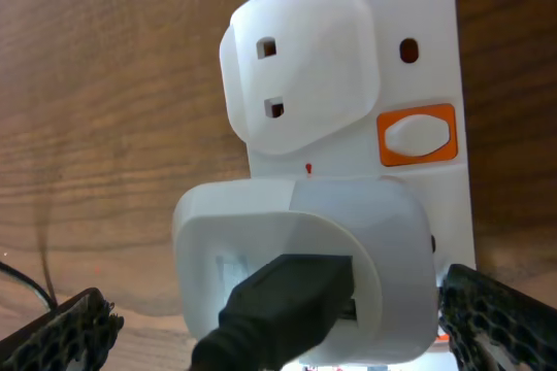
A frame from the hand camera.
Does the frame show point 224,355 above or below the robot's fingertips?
Below.
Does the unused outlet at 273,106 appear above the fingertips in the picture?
Yes.
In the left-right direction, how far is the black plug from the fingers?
0.003 m right.
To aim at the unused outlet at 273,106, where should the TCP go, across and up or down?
0.003 m right, then 0.049 m up.
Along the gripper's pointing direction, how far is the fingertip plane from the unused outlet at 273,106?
Roughly 0.036 m.
